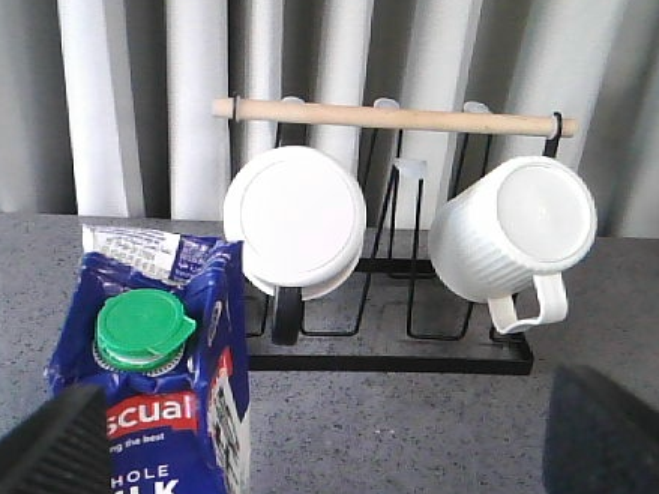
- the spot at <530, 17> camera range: 0.62 m
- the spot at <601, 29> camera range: 0.59 m
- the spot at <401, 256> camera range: 0.65 m
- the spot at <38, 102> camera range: 0.64 m
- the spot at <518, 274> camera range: 0.45 m
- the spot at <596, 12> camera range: 0.59 m
